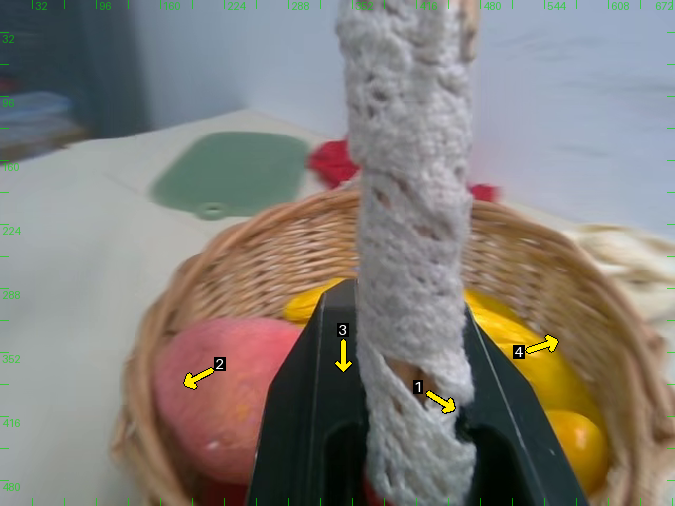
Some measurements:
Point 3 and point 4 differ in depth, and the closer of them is point 3.
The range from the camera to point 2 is 6.0 inches.
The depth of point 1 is 2.3 inches.
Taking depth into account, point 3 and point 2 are 4.3 inches apart.
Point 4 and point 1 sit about 8.0 inches from each other.
